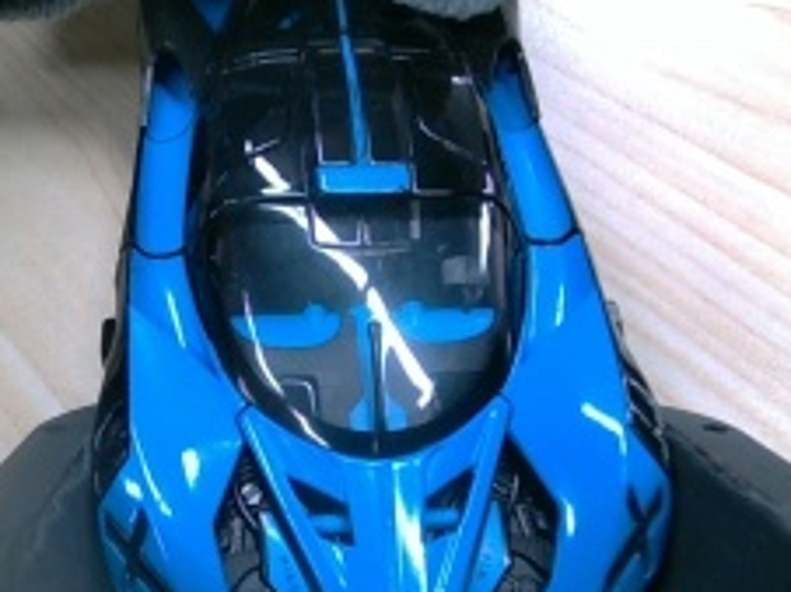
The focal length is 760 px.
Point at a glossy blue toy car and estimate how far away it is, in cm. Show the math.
Location: (383, 478)
Endpoints: (106, 383), (642, 383)
Size in pixels = 642 - 106 = 536 px
Real size ≈ 5.7 cm
Distance from the camera = focal length × real size / size in pixels = 760 × 5.7 / 536 = 8.1 cm
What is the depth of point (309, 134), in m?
0.086
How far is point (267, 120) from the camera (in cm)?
8.8
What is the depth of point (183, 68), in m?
0.100
